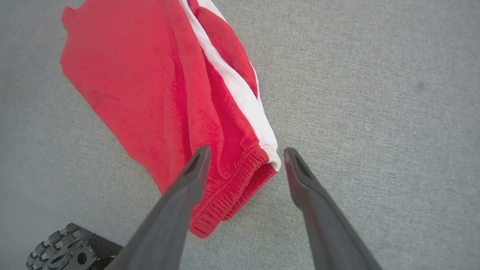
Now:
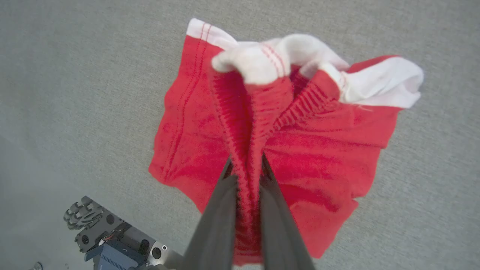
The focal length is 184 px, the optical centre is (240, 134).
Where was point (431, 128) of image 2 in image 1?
[373, 75]
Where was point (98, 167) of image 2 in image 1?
[68, 166]
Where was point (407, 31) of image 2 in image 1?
[336, 9]
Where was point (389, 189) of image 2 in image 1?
[353, 131]
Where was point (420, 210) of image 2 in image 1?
[386, 146]
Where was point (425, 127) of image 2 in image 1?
[368, 75]
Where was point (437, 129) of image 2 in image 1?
[379, 75]
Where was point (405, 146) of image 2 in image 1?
[356, 92]
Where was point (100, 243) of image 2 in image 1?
out of view
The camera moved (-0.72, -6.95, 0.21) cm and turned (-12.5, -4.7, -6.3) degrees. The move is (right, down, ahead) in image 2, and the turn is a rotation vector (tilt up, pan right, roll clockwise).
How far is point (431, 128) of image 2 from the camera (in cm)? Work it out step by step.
Match in image 1: (373, 75)
Lens distortion: too large to triangulate
Depth ≈ 14.1 cm
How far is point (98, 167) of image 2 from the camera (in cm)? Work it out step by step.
Match in image 1: (68, 166)
Lens distortion: too large to triangulate
Depth ≈ 21.6 cm
